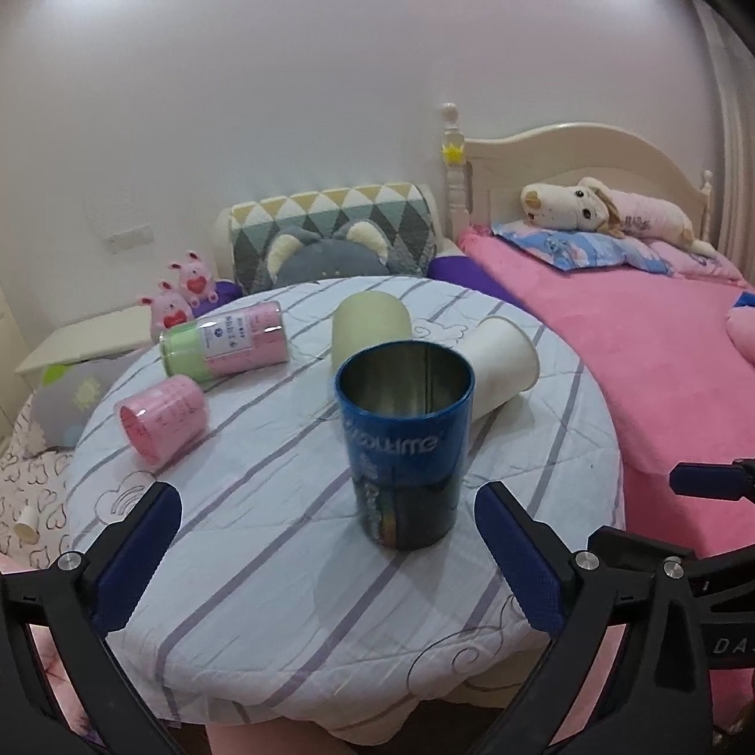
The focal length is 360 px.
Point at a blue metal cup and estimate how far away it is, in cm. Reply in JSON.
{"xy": [403, 447], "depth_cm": 14.6}
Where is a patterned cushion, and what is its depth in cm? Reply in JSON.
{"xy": [333, 232], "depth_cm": 104.7}
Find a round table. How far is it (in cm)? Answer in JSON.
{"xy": [274, 581], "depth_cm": 18.9}
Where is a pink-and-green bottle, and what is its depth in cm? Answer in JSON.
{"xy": [226, 343], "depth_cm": 34.6}
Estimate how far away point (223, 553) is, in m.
0.207
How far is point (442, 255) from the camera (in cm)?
102.5
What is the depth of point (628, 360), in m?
0.513
